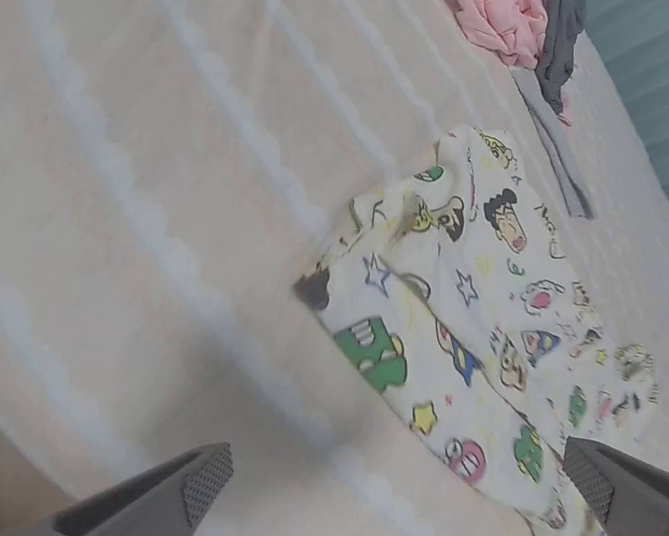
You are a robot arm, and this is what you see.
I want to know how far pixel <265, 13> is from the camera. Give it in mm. About 224mm.
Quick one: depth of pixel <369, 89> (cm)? About 26.0cm.
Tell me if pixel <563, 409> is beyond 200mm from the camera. Yes.
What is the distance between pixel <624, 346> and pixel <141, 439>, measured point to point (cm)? About 61.5cm.
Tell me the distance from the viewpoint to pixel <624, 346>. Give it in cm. About 43.5cm.
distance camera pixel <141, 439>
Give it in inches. About 5.9in.
